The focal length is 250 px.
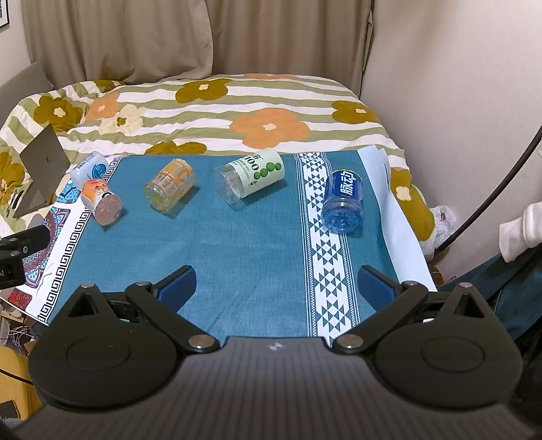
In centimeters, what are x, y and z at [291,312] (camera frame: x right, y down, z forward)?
(2.2, 13.5, 30.6)

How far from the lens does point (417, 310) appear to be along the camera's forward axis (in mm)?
73

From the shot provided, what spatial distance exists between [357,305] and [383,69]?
124.1 centimetres

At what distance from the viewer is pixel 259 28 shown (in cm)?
118.0

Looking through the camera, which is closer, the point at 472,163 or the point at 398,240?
the point at 398,240

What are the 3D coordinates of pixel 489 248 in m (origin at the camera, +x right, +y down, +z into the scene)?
(0.657, 0.125, 0.555)

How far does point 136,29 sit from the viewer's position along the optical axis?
102.3 cm

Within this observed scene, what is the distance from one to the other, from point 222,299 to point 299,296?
10.3 centimetres

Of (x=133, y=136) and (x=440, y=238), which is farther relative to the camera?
(x=133, y=136)

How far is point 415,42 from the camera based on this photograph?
781 millimetres

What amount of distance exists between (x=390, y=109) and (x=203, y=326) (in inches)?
48.34

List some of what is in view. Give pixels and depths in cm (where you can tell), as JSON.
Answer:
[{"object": "blue cloth", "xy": [244, 244], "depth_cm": 37.3}, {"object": "grey folding stand", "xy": [41, 169]}, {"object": "flowered striped quilt", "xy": [237, 112], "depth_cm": 97.8}]

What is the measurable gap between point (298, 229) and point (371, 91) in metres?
1.22

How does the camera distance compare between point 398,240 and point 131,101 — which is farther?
point 131,101

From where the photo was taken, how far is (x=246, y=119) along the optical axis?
946 millimetres

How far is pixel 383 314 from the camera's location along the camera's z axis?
0.07 meters

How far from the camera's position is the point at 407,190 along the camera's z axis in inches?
23.94

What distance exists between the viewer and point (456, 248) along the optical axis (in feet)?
2.33
